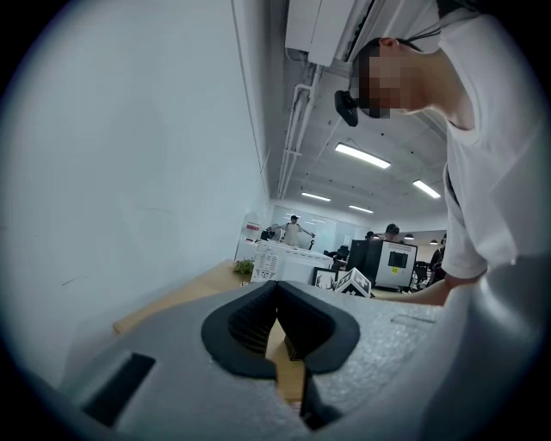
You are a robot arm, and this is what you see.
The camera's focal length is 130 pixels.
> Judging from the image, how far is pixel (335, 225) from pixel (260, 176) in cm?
394.2 centimeters
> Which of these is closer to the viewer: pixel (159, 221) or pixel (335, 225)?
pixel (159, 221)
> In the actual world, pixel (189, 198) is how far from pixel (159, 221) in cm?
22.9 centimeters
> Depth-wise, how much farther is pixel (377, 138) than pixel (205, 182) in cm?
157.0 centimeters
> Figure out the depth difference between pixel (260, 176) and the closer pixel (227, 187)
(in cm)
134.5 centimeters
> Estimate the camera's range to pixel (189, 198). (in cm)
65.1 centimeters
